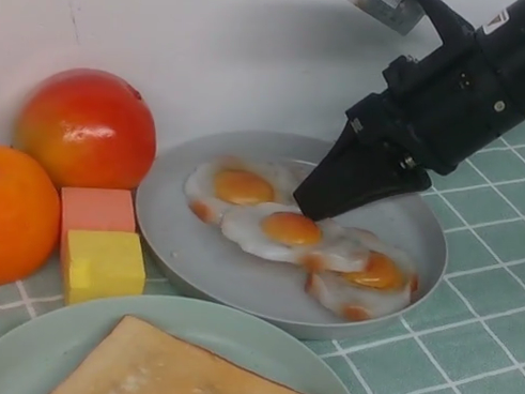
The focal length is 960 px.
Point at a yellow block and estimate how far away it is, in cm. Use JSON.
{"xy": [105, 271], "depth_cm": 48.6}
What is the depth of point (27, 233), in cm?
48.4
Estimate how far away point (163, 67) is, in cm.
59.2
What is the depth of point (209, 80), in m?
0.61
